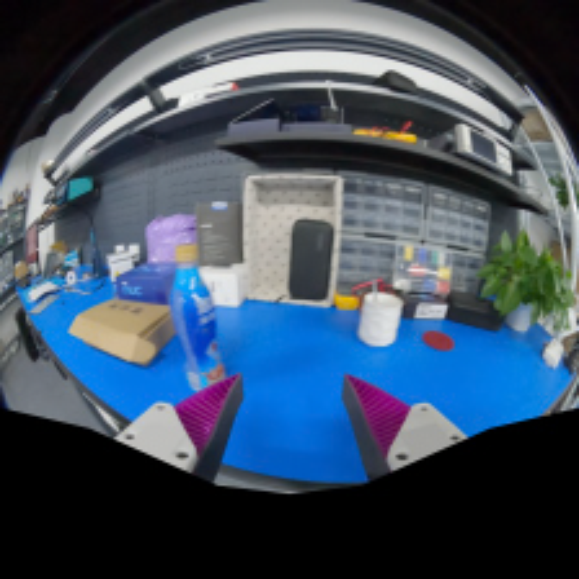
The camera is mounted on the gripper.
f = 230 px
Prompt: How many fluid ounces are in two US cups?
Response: 16 fluid ounces

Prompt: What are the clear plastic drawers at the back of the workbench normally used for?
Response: They are normally used for storing and sorting small parts.

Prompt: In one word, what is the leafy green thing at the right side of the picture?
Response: Plant

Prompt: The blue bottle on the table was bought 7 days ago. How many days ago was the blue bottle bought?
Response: The blue bottle was bought 7 days ago.

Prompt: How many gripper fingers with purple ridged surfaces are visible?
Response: There are two purple ridged gripper fingers.

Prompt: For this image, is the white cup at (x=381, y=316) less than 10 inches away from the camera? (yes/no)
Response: no

